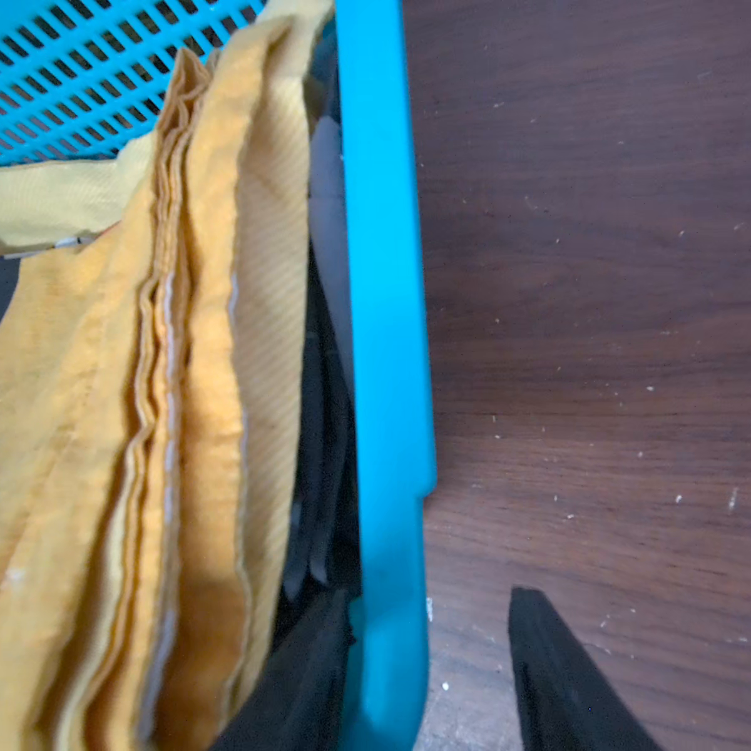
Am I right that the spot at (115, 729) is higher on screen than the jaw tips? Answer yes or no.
No.

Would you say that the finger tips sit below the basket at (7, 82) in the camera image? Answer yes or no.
Yes.

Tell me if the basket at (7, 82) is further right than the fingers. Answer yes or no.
no

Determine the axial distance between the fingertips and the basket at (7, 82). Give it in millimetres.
Around 169mm forward.

